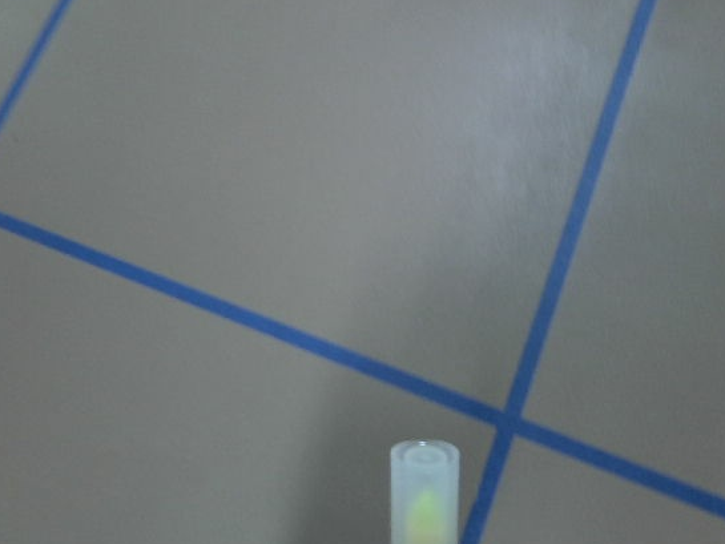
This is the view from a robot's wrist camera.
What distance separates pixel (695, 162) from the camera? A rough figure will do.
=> 34 centimetres
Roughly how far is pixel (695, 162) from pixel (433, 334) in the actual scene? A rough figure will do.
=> 18 centimetres
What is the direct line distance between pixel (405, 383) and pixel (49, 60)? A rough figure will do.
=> 32 centimetres
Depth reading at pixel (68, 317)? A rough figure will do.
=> 38 centimetres
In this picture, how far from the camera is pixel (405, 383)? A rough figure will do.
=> 34 centimetres
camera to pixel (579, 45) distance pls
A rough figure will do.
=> 37 centimetres
